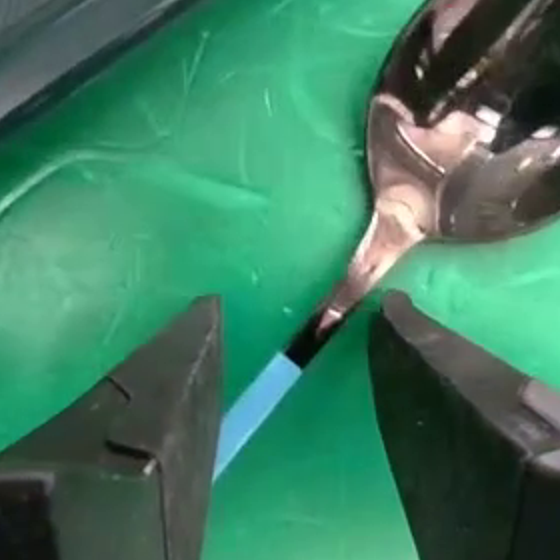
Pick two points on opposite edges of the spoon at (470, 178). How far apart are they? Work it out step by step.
Physical size: about 3.4 cm
Opposite edges: (376, 84), (525, 233)
Apparent size = sqrt((525 - 376)^2 + (233 - 84)^2) = 211 px
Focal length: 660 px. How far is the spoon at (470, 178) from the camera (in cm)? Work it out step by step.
Distance = focal length * physical size / apparent size = 660 * 3.4 / 211 = 10.6 cm
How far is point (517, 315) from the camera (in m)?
0.112
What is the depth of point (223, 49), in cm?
11.3
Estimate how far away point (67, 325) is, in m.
0.109
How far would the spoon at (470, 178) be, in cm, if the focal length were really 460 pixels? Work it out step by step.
Distance = focal length * physical size / apparent size = 460 * 3.4 / 211 = 7.4 cm
